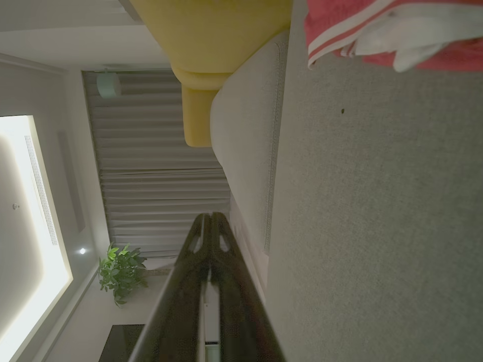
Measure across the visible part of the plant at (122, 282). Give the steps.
Real span: about 72.3 cm
Endpoints: (121, 250), (123, 303)
Span in pixels = sqrt((123 - 121)^2 + (303 - 250)^2) = 53 px
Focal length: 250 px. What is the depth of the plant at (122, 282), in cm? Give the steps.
Distance = focal length * real span / span in pixels = 250 * 72.3 / 53 = 341.0 cm
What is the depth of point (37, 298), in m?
2.991
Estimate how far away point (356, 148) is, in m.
0.182
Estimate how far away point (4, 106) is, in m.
2.312
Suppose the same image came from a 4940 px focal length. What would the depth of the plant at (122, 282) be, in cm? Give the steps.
Distance = focal length * real span / span in pixels = 4940 * 72.3 / 53 = 6738.9 cm
